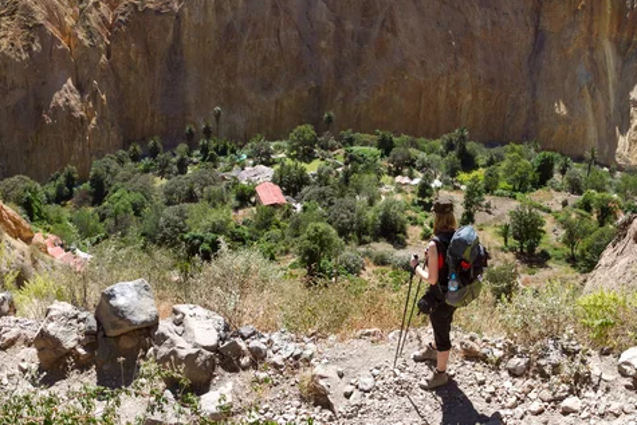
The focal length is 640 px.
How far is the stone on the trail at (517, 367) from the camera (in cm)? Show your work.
Opposite edges: (505, 366), (529, 366)
Actual size ≈ 18.3 cm
Apparent size = 529 − 505 = 24 px
Distance = focal length × actual size ÷ apparent size = 640 × 18.3 ÷ 24 = 488.0 cm
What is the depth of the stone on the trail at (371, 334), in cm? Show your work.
Opposite edges: (357, 334), (383, 334)
Actual size ≈ 23.0 cm
Apparent size = 383 − 357 = 26 px
Distance = focal length × actual size ÷ apparent size = 640 × 23.0 ÷ 26 = 566.2 cm
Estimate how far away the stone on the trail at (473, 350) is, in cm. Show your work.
Opposite edges: (461, 353), (484, 353)
Actual size ≈ 18.5 cm
Apparent size = 484 − 461 = 23 px
Distance = focal length × actual size ÷ apparent size = 640 × 18.5 ÷ 23 = 514.8 cm
